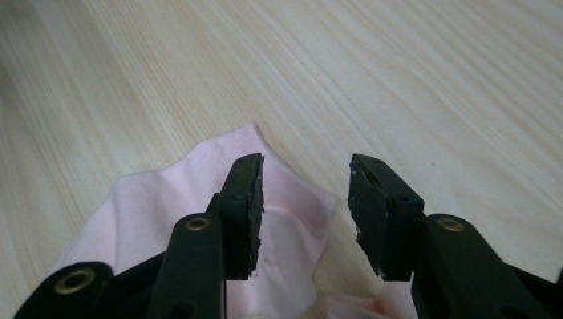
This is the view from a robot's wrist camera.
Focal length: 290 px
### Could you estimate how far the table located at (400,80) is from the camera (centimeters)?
Somewhere near 15.9 centimeters.

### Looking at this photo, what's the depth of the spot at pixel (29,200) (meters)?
About 0.152 meters.

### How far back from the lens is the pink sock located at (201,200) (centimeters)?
The camera is 14.7 centimeters from the pink sock located at (201,200).

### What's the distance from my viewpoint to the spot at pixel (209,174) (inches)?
I'd estimate 5.9 inches.

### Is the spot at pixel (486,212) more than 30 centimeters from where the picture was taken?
no

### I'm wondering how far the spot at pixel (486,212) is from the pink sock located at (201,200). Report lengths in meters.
Close to 0.140 meters.

